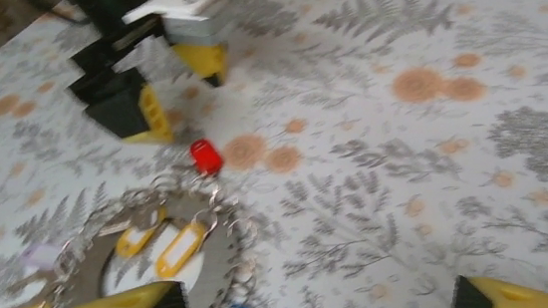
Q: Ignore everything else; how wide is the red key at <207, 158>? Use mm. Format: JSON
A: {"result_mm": 22}
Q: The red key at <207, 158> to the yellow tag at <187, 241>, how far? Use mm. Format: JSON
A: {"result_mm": 75}
